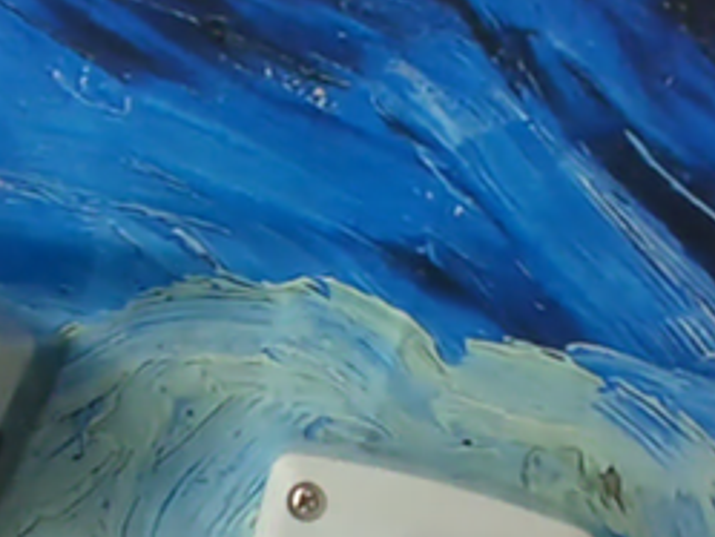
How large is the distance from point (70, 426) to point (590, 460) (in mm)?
136

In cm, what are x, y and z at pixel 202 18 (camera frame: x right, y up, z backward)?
(-4.1, 6.7, -34.6)

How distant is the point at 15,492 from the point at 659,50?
20.5cm

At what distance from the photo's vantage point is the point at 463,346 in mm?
343

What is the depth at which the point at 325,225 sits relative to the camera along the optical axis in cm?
34.3

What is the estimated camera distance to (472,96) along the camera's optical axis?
1.140ft

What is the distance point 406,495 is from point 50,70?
0.511 feet

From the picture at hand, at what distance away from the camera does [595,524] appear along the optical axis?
0.34 m

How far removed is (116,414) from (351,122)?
0.327ft

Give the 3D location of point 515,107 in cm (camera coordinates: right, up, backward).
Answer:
(4.1, 4.2, -34.8)

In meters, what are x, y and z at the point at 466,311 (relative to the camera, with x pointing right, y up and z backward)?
(0.028, -0.011, -0.343)

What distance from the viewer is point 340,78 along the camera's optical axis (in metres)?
0.35

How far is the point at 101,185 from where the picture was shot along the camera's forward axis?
341 millimetres

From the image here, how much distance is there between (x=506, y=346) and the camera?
34.3cm

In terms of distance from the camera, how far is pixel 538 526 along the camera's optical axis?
26.9cm

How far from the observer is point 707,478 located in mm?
344

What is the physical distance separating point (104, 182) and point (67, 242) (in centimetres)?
1.9

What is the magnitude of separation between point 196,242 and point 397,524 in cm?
10.7
